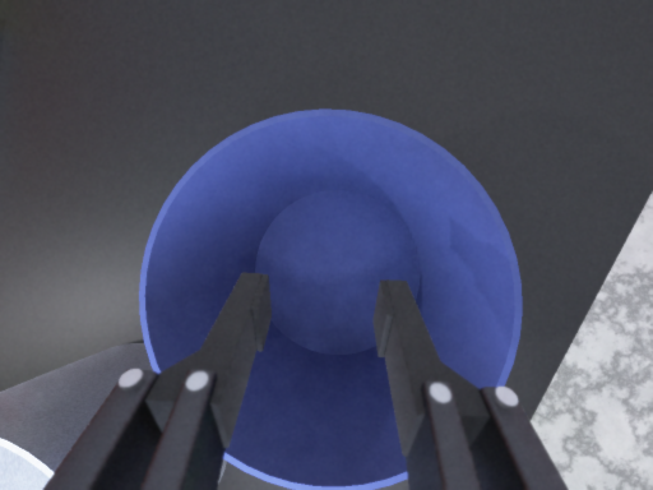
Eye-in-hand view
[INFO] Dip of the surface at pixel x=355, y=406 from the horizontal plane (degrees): 85
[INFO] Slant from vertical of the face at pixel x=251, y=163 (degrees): 3
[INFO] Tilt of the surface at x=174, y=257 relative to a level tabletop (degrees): 88
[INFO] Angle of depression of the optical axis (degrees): 85
